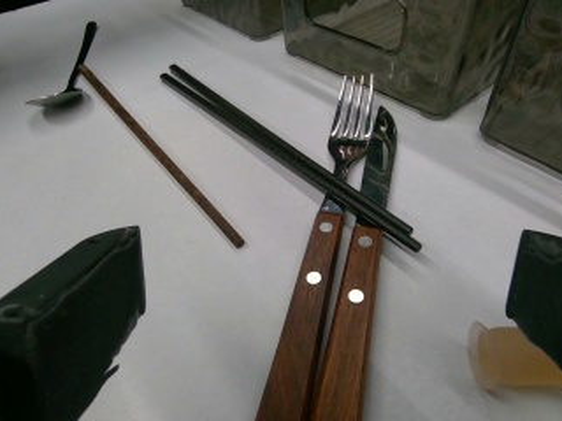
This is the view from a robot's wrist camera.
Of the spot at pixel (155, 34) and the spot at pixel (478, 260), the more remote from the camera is the spot at pixel (155, 34).
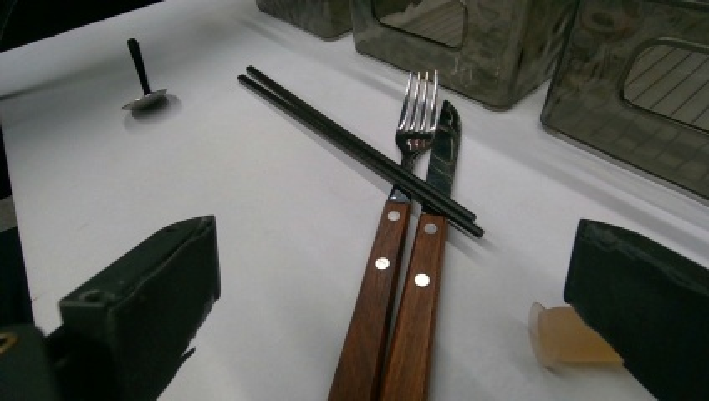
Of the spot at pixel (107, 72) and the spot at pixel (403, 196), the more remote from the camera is the spot at pixel (107, 72).
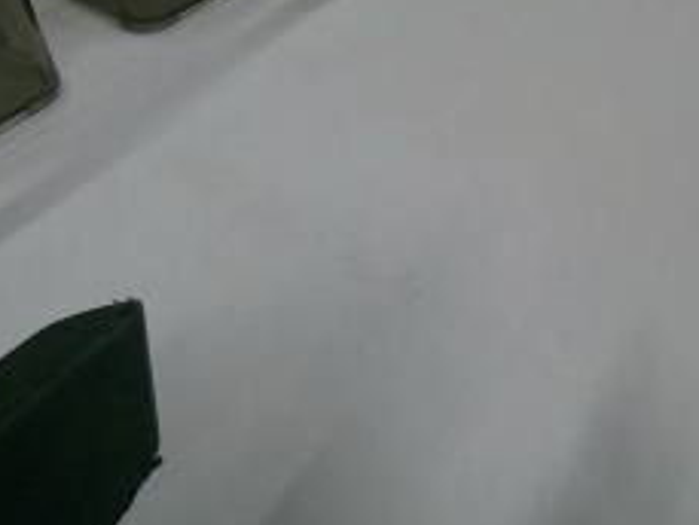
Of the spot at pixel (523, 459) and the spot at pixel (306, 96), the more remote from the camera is the spot at pixel (306, 96).
